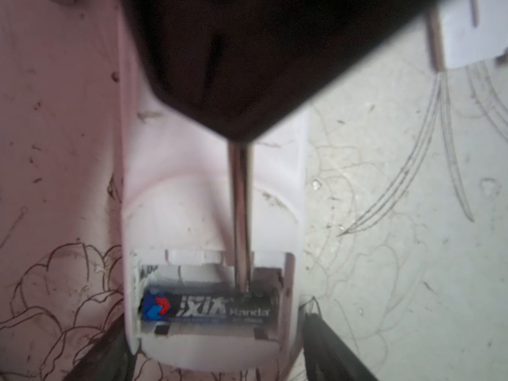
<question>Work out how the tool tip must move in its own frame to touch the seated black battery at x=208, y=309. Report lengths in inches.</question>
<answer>left 0.1 in, then up 0.5 in, then back 0.1 in</answer>
